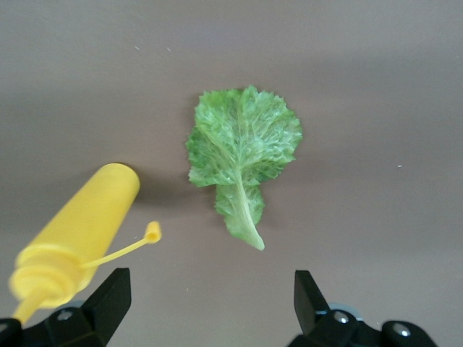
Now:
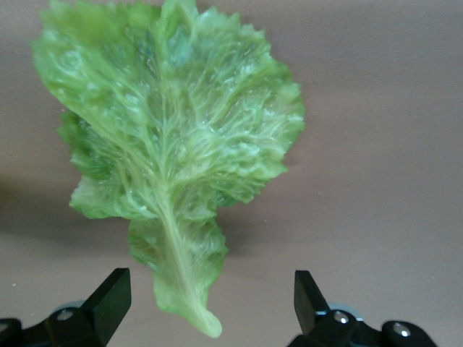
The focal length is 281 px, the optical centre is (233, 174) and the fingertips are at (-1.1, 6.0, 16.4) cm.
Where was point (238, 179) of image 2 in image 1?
[270, 165]
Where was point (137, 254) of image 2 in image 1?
[219, 206]
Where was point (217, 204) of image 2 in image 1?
[259, 179]
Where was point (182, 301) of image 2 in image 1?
[246, 228]
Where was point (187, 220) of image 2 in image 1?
[246, 186]
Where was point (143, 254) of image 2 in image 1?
[223, 206]
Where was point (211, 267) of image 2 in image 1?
[257, 214]
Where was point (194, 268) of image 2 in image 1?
[250, 211]
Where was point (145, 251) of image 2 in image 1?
[225, 204]
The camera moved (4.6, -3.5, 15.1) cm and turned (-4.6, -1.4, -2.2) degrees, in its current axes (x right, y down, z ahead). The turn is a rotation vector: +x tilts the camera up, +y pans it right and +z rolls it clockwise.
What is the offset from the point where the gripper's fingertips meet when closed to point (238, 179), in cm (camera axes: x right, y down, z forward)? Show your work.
Match in image 1: (270, 165)
Lens distortion: small
With the camera's turn undone = (270, 165) rotated by (4.6, 1.4, 2.2) degrees = (278, 144)
Shift in x = 278 - 238 = 40 px
Pixels from centre = 278 - 233 = 45 px
Depth = (focal length * move right - pixels from centre * move ahead) / shift = (281 * 4.6 - 45 * 15.1) / 40 = (1292.6 - 679.5) / 40 = 613.1 / 40 = 15.3 cm
Right of the camera = (x - centre x) * depth / focal length = (238 - 233) * 15.3 / 281 = 0.3 cm
Down from the camera = (y - centre y) * depth / focal length = (179 - 174) * 15.3 / 281 = 0.3 cm
Offset = (right, down, depth) - fingertips = (0.3, 0.3, 15.3) - (-1.1, 6.0, 16.4) = (1.4, -5.7, -1.1) cm
Is that point where the fingertips would close? no
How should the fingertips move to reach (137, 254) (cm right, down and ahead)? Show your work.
Match in image 1: (219, 206)
Lens distortion: small
With the camera's turn undone = (219, 206) rotated by (4.6, 1.4, 2.2) degrees = (225, 183)
Shift in x = 225 - 137 = 88 px
Pixels from centre = 225 - 233 = -8 px
Depth = (focal length * move right - pixels from centre * move ahead) / shift = (281 * 4.6 - (-8) * 15.1) / 88 = (1292.6 - (-120.8)) / 88 = 1413.4 / 88 = 16.1 cm
Right of the camera = (x - centre x) * depth / focal length = (137 - 233) * 16.1 / 281 = -5.5 cm
Down from the camera = (y - centre y) * depth / focal length = (254 - 174) * 16.1 / 281 = 4.6 cm
Offset = (right, down, depth) - fingertips = (-5.5, 4.6, 16.1) - (-1.1, 6.0, 16.4) = (-4.4, -1.4, -0.3) cm
Is that point where the fingertips would close? maybe
